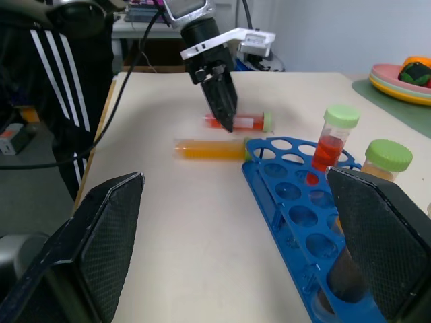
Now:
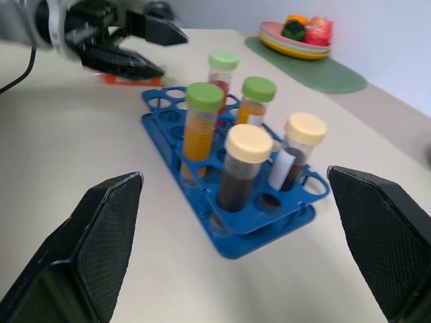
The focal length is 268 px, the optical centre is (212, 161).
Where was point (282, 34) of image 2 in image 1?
[399, 78]
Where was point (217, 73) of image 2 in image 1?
[331, 128]
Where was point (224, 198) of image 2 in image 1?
[339, 282]
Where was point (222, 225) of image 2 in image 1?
[330, 310]
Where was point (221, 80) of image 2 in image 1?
[335, 136]
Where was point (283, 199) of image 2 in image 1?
hidden
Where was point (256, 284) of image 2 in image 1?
out of view
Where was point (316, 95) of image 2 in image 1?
out of view
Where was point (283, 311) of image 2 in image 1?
out of view
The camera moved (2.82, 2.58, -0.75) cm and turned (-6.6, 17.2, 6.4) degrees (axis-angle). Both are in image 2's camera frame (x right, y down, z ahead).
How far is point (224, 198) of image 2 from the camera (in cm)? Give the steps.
In image 1: (339, 282)
Lens distortion: small
Corrected for the turn = (339, 282) rotated by (6.6, -17.2, -6.4) degrees = (257, 229)
Parallax in x = 257 - 224 = 33 px
Pixels from centre = 257 - 212 = 45 px
Depth = (focal length · move right - pixels from centre · move ahead) / parallax = (268 · 2.82 - 45 · (-0.75)) / 33 = (755.76 - (-33.75)) / 33 = 789.51 / 33 = 23.9 cm
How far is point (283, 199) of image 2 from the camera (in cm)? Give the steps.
In image 1: hidden, so can't triangulate
Estimated depth ≈ 26.1 cm
